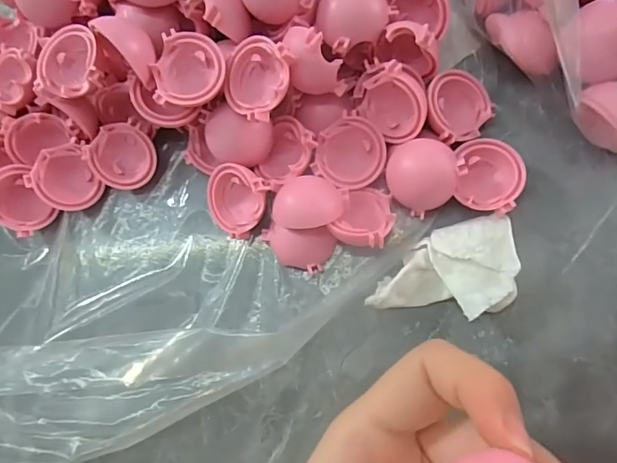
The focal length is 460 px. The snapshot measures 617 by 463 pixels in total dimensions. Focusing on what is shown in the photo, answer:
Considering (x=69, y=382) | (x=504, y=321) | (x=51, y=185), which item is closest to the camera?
(x=69, y=382)

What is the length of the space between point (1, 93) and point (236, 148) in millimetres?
119

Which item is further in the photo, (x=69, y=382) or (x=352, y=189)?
(x=352, y=189)

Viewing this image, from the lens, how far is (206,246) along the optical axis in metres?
0.21

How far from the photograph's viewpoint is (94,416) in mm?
178

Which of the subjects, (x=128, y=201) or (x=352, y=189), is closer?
(x=352, y=189)

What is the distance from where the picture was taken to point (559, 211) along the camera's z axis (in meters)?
0.20

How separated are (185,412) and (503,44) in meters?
0.20

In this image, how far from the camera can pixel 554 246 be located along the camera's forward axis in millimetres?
193

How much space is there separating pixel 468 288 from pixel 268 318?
8.3 centimetres

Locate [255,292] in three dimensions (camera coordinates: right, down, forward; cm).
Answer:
(-2.3, 2.7, 20.2)

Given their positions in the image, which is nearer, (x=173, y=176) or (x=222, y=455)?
(x=222, y=455)

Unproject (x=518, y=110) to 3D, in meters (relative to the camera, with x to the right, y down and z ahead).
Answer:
(0.092, -0.053, 0.203)

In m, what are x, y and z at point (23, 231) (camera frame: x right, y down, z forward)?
(-0.127, 0.000, 0.206)

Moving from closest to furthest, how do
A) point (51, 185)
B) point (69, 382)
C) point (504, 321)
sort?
point (69, 382)
point (504, 321)
point (51, 185)

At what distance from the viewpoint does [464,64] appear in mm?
205

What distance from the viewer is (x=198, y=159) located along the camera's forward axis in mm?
206

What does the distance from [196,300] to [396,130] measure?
0.376ft

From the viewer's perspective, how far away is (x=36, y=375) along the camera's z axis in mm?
165

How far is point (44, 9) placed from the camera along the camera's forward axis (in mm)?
208

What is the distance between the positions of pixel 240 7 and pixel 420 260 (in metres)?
0.13

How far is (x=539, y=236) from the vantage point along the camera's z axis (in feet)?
0.64

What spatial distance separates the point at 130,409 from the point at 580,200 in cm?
20.1
